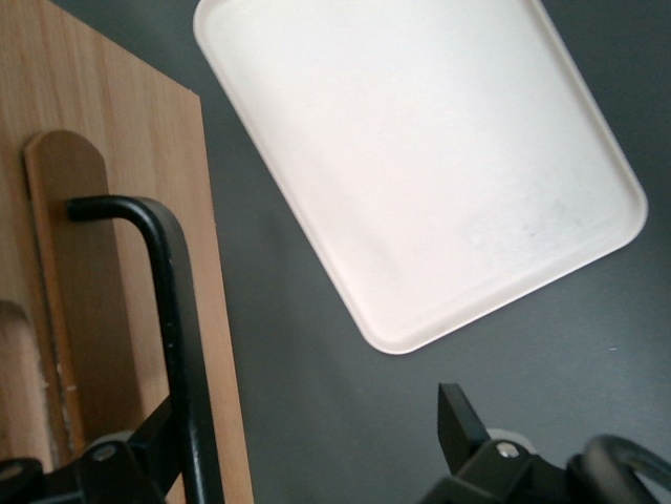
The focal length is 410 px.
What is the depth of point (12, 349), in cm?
11.4
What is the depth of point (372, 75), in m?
0.367
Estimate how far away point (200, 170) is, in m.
0.260
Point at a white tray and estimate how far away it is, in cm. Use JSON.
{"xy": [446, 162], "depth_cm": 36.7}
